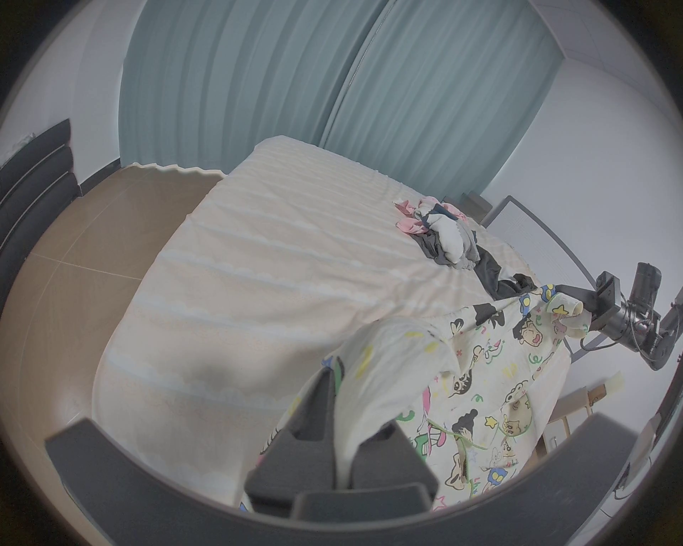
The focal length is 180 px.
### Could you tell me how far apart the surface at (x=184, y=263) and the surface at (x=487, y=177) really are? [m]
Approx. 2.375 m.

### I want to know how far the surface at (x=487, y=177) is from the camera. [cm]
Approx. 147.9 cm.

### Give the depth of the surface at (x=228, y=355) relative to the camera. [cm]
Approx. 15.8 cm.

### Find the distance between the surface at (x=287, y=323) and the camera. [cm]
Approx. 21.0 cm.

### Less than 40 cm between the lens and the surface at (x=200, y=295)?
Yes.

